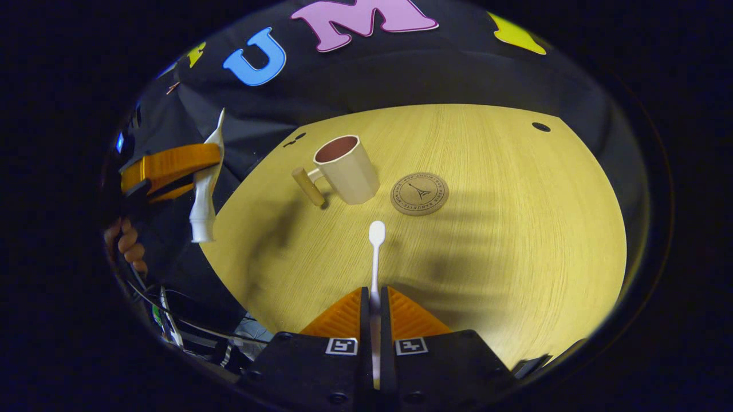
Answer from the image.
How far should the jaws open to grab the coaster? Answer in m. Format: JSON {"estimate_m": 0.089}
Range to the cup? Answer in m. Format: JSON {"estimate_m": 0.251}
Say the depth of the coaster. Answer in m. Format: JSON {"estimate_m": 0.278}
